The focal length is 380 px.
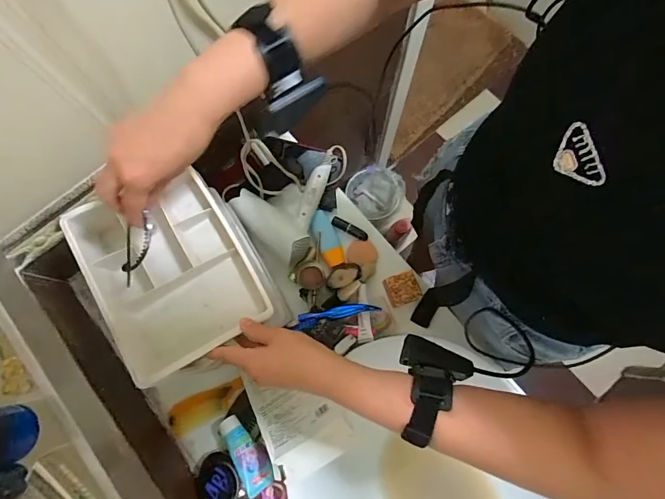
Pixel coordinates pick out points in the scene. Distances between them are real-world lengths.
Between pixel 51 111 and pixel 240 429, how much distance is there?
20.94 inches

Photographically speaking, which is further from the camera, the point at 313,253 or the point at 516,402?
the point at 313,253

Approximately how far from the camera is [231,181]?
0.76m

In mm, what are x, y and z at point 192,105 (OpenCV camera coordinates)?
(-123, -126, 331)

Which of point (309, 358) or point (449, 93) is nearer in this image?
point (309, 358)

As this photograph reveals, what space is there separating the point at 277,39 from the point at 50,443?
39.0 centimetres

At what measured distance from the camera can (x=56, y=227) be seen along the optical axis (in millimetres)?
567

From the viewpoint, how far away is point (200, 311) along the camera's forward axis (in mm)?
481

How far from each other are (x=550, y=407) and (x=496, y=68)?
1692 millimetres

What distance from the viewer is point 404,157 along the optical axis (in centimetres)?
163.6

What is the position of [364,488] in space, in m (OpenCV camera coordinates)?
(0.055, 0.415, 0.666)

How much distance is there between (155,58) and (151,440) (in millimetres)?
573

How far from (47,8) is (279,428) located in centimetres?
57.5

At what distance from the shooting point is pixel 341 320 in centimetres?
65.7

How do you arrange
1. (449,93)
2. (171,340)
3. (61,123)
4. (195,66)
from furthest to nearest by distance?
(449,93)
(61,123)
(171,340)
(195,66)

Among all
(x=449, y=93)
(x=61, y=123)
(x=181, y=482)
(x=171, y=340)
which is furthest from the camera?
(x=449, y=93)

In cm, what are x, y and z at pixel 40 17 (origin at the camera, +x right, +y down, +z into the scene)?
(-27.9, -22.1, 35.6)

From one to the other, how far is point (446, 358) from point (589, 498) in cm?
15.1

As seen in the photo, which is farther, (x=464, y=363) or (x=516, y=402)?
(x=464, y=363)

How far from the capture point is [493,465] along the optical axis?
1.080 feet

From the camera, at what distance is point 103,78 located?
0.43 meters

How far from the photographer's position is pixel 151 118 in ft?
1.06

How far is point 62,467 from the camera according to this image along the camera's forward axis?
0.27 metres
